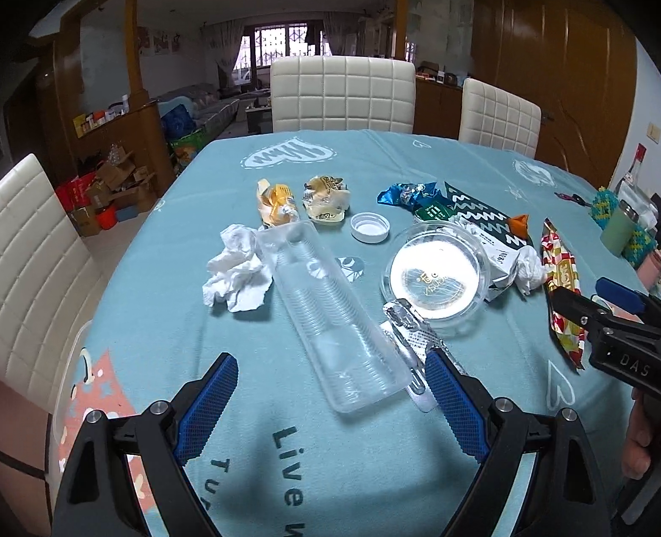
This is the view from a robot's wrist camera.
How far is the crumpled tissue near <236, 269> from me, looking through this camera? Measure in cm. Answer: 19.5cm
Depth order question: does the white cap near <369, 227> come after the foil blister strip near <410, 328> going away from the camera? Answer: Yes
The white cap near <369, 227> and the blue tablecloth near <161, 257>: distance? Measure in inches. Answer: 9.0in
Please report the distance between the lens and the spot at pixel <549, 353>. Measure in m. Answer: 0.163m
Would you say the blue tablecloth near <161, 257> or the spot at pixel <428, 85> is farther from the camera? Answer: The spot at pixel <428, 85>
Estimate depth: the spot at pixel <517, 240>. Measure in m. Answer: 0.278m
